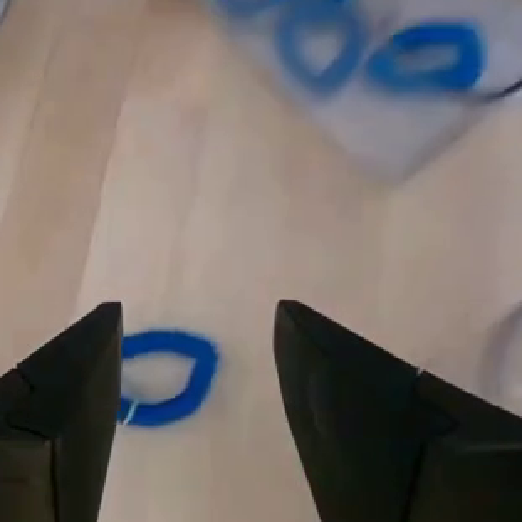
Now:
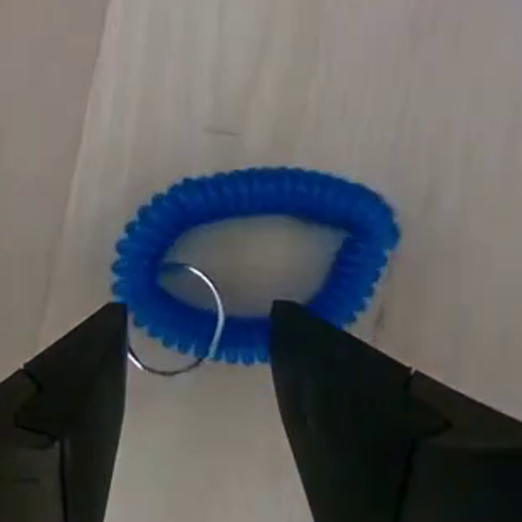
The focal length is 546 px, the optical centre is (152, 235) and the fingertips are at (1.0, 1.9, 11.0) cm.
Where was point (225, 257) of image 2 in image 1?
[143, 374]
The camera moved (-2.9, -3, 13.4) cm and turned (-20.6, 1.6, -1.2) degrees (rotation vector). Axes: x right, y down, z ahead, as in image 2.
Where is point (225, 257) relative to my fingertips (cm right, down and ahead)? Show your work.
Same point in image 1: (143, 374)
Lens distortion: small
Corrected for the turn = (143, 374) rotated by (20.6, -1.6, 1.2) degrees = (127, 174)
Parallax in x = 127 - 225 = -98 px
Pixels from centre = 127 - 152 = -25 px
Depth = (focal length * move right - pixels from centre * move ahead) / parallax = (546 * (-2.9) - (-25) * 13.4) / (-98) = (-1583.4 - (-335)) / (-98) = -1248.4 / (-98) = 12.7 cm
Right of the camera = (x - centre x) * depth / focal length = (225 - 152) * 12.7 / 546 = 1.7 cm
Down from the camera = (y - centre y) * depth / focal length = (257 - 235) * 12.7 / 546 = 0.5 cm
From the fingertips = (right, down, depth) - fingertips = (1.7, 0.5, 12.7) - (1.0, 1.9, 11.0) = (0.7, -1.4, 1.7) cm
Would closing now pinch that exact spot? no
